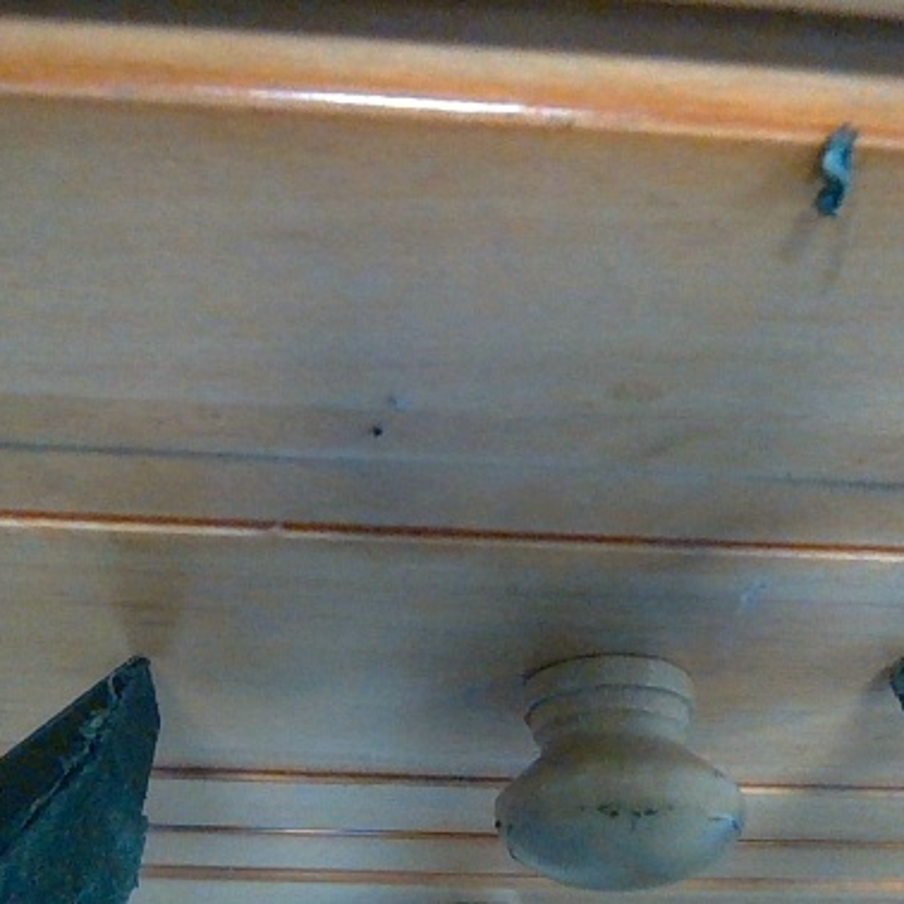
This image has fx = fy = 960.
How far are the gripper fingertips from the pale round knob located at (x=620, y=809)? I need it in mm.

That's about 17 millimeters.

